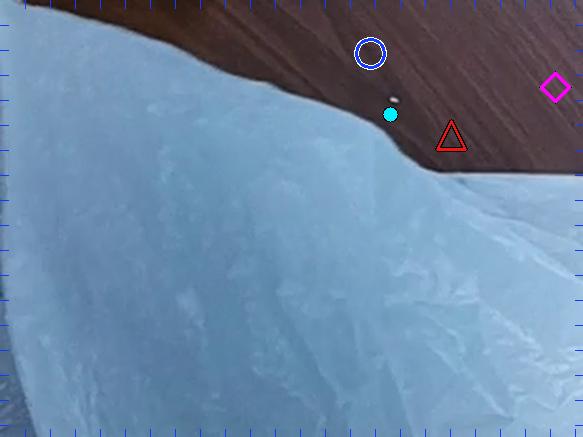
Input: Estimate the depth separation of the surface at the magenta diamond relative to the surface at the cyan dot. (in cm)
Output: 6.6
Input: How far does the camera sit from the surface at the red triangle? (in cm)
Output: 29.7
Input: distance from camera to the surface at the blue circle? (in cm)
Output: 28.7
